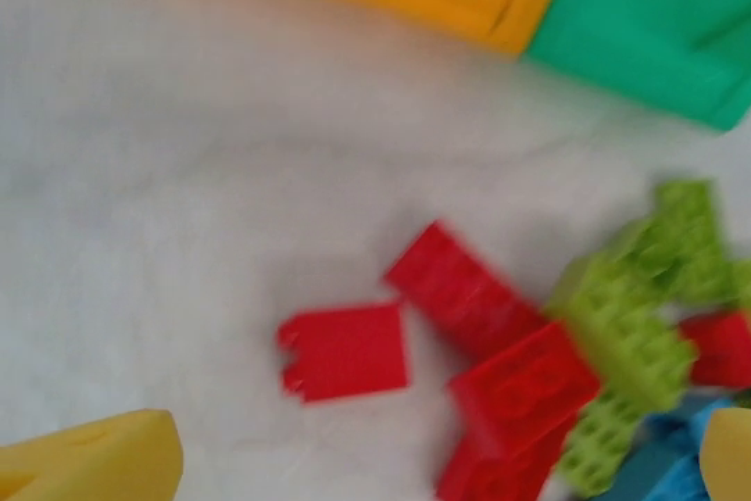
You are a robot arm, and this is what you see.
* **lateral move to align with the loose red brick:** 1.3in to the left
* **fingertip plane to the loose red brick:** 3.6in
